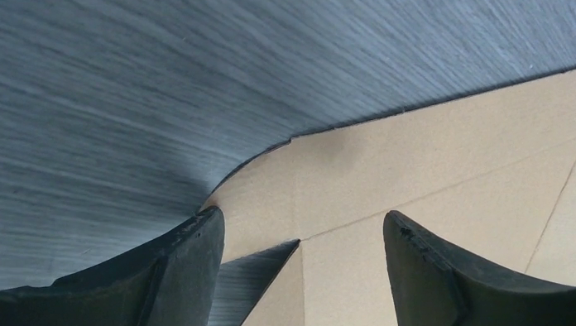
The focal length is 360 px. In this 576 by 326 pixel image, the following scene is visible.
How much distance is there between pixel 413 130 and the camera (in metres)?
0.177

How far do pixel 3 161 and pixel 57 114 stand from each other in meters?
0.021

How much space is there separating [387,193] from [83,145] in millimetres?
143

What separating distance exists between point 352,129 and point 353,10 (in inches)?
1.99

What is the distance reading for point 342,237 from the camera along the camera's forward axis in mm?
195

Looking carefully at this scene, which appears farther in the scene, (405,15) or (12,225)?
(405,15)

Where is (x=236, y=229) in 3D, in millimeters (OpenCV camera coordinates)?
(-23, 30, 161)

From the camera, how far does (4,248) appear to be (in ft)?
0.403

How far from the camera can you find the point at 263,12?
0.119 m

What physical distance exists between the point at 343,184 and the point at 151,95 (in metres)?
0.097

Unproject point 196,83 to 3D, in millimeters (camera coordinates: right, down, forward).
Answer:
(-30, -27, 122)

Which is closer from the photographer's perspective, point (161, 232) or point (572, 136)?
point (161, 232)

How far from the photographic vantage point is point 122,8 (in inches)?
4.04

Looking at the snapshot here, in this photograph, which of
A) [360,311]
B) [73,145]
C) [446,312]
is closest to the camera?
[446,312]

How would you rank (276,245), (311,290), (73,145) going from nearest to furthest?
(73,145) → (276,245) → (311,290)

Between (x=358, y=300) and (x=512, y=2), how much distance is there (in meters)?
0.191

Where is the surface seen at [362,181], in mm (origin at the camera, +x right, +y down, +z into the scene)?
(38, 10, 180)

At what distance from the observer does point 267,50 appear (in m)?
0.126

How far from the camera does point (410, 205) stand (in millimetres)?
206

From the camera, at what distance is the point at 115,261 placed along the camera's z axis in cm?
9.0

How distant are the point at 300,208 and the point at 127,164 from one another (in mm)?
79

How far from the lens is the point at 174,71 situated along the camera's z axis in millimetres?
117

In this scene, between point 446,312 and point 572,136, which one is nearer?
point 446,312
